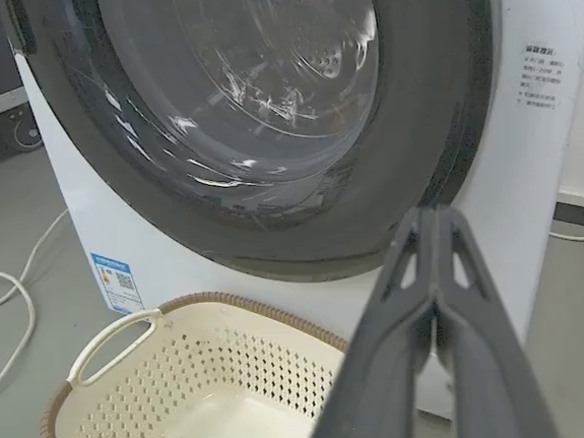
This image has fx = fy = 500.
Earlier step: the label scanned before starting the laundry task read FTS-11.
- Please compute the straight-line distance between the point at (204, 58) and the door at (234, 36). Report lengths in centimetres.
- 4.9 centimeters
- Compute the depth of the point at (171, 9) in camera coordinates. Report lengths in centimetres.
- 52.8 centimeters
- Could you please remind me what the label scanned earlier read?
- The label scanned earlier read FTS-11.
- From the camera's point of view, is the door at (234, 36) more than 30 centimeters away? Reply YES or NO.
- YES
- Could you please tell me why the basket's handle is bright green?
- The handle is actually cream-coloured.
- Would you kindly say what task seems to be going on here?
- The robot or gripper seems to be doing a laundry task at a washing machine.
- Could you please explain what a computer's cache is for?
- A cache keeps frequently used data close at hand so that it can be accessed faster.
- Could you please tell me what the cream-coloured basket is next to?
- The basket is in front of the white washing machine, below its round door.
